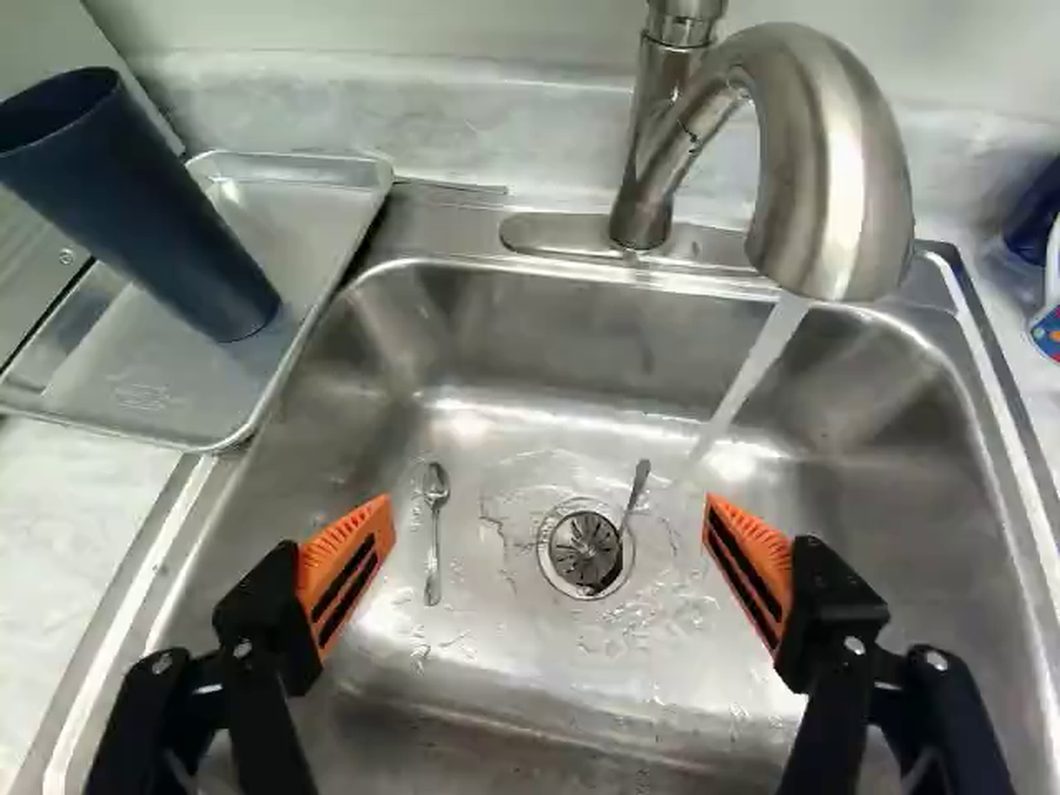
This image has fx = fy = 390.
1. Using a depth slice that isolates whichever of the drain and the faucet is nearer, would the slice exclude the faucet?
no
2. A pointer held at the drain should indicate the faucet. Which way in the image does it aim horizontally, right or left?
right
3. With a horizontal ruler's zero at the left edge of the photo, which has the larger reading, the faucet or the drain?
the faucet
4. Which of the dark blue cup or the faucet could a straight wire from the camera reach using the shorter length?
the faucet
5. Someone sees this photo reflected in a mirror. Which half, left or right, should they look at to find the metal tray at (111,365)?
right
